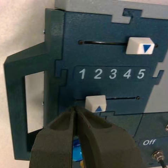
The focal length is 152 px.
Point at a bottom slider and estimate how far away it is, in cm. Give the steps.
Position in the image: (95, 104)
Opposite edges: (85, 104), (106, 103)
Size in pixels = sqrt((106 - 85)^2 + (104 - 103)^2) = 21 px
True size: about 2.0 cm
Depth = focal length * true size / size in pixels = 152 * 2.0 / 21 = 14.5 cm
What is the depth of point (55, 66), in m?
0.13
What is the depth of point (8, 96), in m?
0.13
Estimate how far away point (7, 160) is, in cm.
29.8
